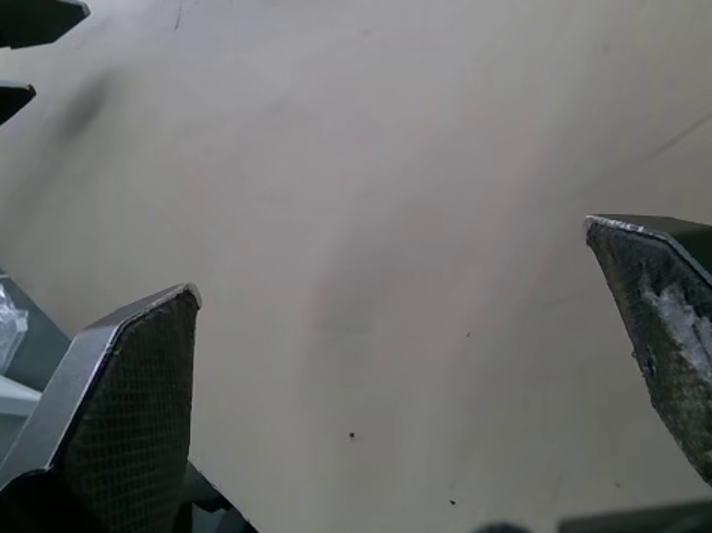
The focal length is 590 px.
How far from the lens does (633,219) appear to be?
90mm

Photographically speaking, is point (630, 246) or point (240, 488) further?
point (240, 488)

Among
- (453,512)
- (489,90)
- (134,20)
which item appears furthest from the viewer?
(134,20)

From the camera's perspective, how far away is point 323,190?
167mm

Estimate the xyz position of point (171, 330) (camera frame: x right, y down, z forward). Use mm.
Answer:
(-28, 10, 89)

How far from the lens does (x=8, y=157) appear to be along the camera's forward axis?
0.261m

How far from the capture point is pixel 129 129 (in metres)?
0.228

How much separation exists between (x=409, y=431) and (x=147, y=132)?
155mm

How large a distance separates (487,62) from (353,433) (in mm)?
100

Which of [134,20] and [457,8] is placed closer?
[457,8]

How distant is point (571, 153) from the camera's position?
0.438 feet

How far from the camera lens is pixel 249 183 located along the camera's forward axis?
0.182 meters

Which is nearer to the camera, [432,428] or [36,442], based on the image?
[36,442]

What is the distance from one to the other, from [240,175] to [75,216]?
0.273 ft

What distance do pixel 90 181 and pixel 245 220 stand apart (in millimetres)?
89

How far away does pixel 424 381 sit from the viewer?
132 millimetres

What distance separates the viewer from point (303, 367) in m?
0.147

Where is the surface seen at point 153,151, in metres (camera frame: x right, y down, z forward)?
(-0.075, -0.042, 0.214)

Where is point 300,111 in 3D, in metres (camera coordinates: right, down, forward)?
(-0.017, -0.049, 0.183)

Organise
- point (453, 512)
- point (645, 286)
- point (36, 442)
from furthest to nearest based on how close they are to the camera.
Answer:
point (453, 512), point (645, 286), point (36, 442)

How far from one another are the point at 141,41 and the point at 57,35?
6.7 cm

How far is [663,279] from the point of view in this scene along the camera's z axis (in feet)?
0.258

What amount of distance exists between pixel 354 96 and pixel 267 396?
0.089 m
